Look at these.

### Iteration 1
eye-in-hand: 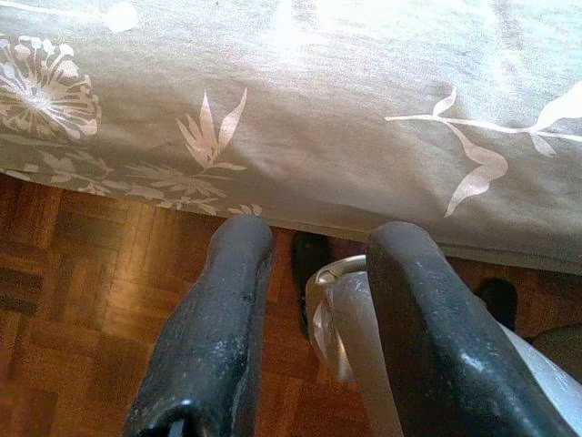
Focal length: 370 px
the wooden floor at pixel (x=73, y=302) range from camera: 691 millimeters
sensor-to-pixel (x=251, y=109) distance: 235 millimeters

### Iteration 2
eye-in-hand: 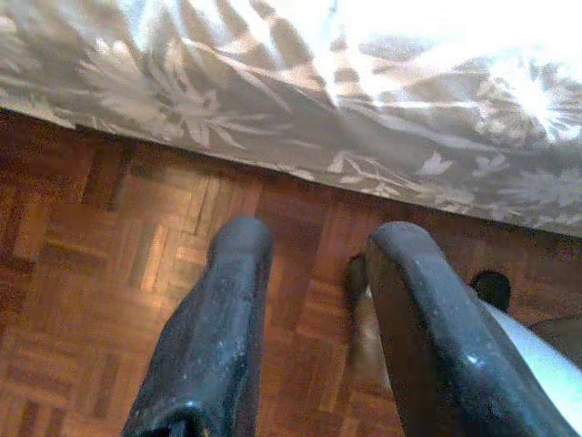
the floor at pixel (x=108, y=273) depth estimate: 702 millimeters
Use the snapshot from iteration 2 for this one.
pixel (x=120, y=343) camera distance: 700 millimeters
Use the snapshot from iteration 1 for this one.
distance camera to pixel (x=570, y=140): 221 millimeters
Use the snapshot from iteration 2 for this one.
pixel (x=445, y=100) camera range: 267 millimeters
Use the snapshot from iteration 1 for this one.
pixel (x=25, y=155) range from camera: 314 millimeters
